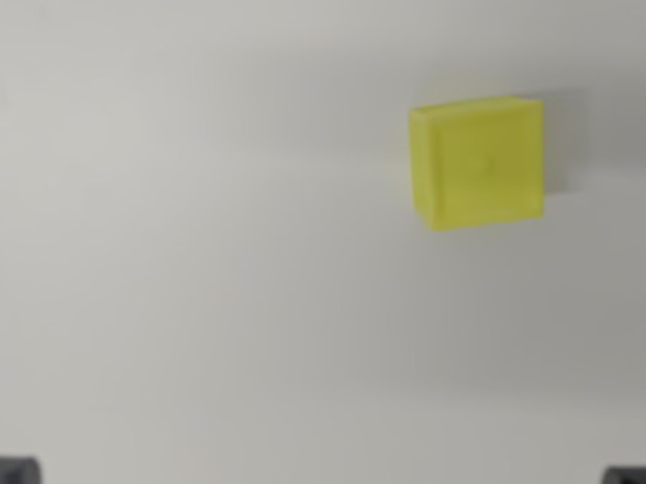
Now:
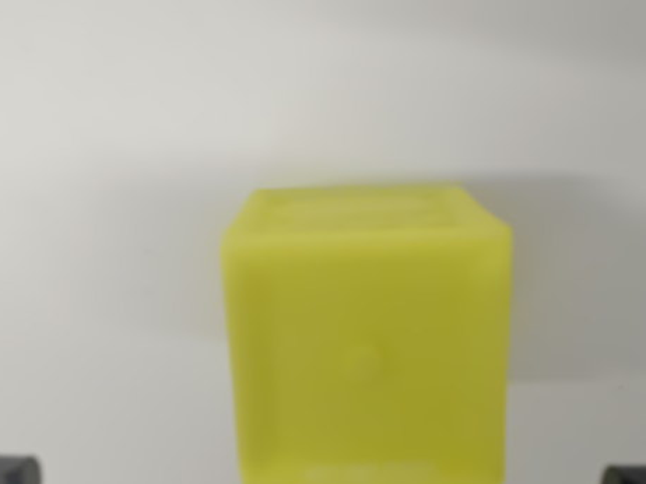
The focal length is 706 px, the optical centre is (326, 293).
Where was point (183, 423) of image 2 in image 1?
[376, 230]
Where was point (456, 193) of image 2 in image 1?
[509, 96]
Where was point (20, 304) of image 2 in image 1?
[296, 173]
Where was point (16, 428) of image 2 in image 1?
[292, 240]
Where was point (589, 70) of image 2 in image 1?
[566, 33]
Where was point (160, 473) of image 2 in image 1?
[364, 259]
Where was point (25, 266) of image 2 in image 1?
[300, 154]
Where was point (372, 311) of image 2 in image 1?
[484, 139]
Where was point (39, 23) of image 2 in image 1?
[310, 34]
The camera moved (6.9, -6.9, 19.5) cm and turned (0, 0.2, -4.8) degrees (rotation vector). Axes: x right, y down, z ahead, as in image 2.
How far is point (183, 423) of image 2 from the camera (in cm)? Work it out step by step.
In image 1: (376, 230)
Lens distortion: small
Corrected for the turn = (376, 230) rotated by (0, -0.2, 4.8) degrees = (379, 234)
Shift in x = 379 - 183 = 196 px
Pixels from centre = 379 - 326 = 53 px
Depth = (focal length * move right - pixels from centre * move ahead) / shift = (706 * 6.9 - 53 * 19.5) / 196 = (4871.4 - 1033.5) / 196 = 3837.9 / 196 = 19.6 cm
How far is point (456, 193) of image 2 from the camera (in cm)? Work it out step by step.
In image 1: (509, 96)
Lens distortion: small
Corrected for the turn = (509, 96) rotated by (0, -0.2, 4.8) degrees = (522, 112)
Shift in y = 112 - 193 = -81 px
Pixels from centre = 112 - 293 = -181 px
Depth = (focal length * move down - pixels from centre * move ahead) / shift = (706 * (-6.9) - (-181) * 19.5) / (-81) = (-4871.4 - (-3529.5)) / (-81) = -1341.9 / (-81) = 16.6 cm
